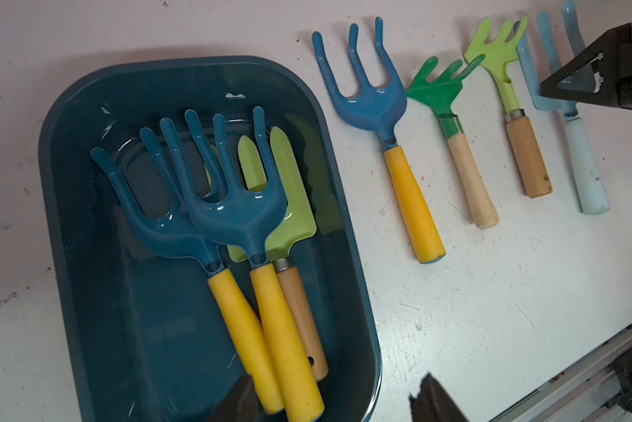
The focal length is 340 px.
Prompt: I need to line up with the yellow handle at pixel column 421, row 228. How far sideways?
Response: right 7.8 centimeters

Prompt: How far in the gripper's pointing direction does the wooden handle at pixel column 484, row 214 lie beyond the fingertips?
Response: 21.5 centimeters

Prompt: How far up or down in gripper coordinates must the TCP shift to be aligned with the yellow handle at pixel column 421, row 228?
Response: down 6.3 centimeters

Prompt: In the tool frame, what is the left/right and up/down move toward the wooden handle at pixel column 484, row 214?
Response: right 14.2 centimeters / down 6.0 centimeters

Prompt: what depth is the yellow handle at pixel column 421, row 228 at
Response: 29.7 centimeters

